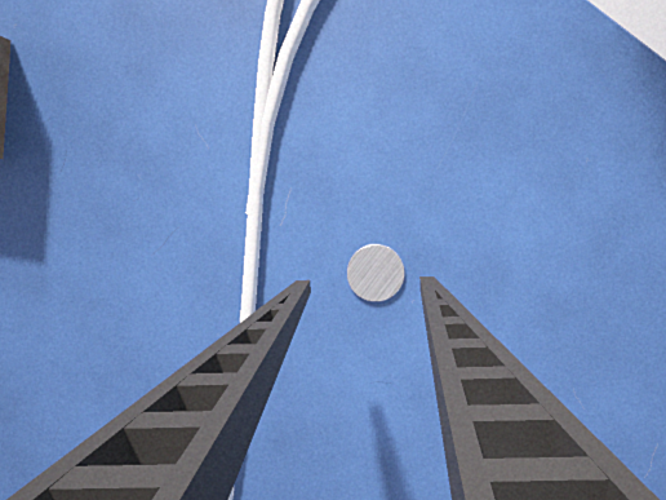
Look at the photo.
- the coin near (376,273) offset from the jaw tips along pointing direction: 3.5 centimetres
- the spot at (21,262) left/right of gripper: left
- jaw tips to the spot at (21,262) forward along the gripper's pointing direction: 3.5 centimetres
